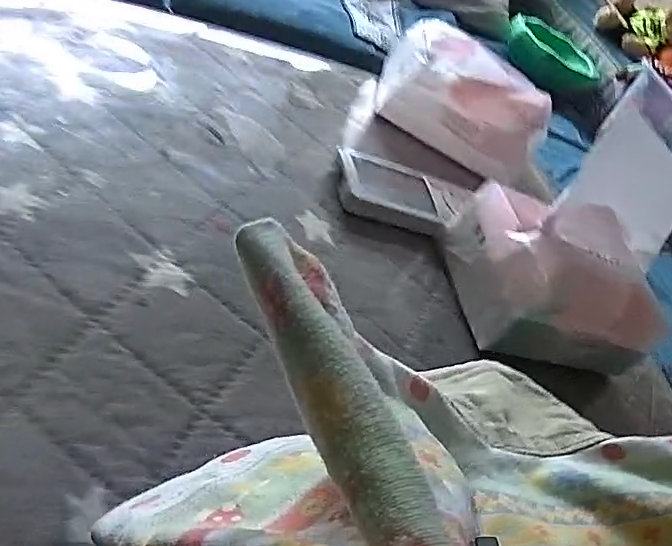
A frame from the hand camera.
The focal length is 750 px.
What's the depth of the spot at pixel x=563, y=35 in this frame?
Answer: About 1942 mm from the camera.
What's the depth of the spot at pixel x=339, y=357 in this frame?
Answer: About 139 mm from the camera.
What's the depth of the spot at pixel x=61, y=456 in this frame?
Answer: About 228 mm from the camera.
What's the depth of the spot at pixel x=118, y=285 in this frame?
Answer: About 290 mm from the camera.
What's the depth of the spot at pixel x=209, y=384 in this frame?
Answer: About 282 mm from the camera.
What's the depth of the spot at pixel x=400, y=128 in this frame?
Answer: About 509 mm from the camera.
